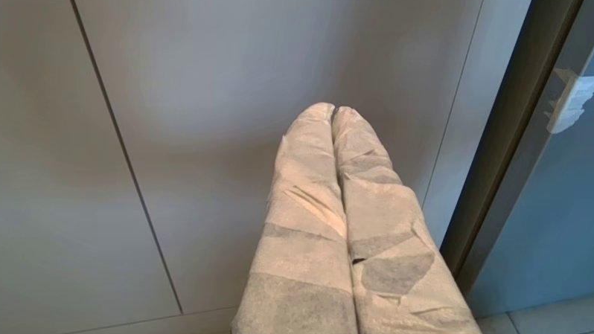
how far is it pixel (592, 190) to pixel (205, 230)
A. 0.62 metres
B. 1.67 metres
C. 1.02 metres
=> A.
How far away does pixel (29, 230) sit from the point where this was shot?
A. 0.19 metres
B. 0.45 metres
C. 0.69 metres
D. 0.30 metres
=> C.
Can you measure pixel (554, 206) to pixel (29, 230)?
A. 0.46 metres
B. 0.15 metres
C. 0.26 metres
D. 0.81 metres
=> D.
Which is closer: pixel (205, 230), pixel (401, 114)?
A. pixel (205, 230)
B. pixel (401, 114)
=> B.
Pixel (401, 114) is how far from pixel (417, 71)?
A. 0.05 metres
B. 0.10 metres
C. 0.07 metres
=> C.
